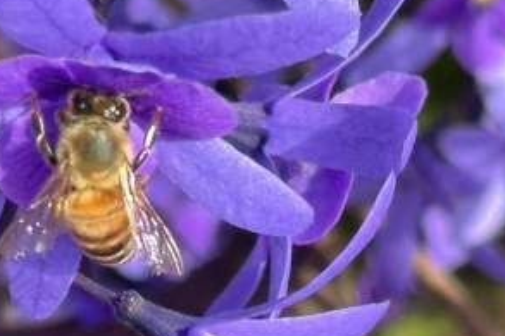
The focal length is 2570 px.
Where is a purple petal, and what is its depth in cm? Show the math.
Position in the image: (236, 43)
Endpoints: (114, 54), (354, 31)
Size in pixels = √((354 − 114)² + (54 − 31)²) = 241 px
Physical size ≈ 1.4 cm
Distance from the camera = focal length × physical size ÷ size in pixels = 2570 × 1.4 ÷ 241 = 14.9 cm
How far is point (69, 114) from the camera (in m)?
0.167
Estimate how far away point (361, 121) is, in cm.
16.3
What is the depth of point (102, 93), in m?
0.164
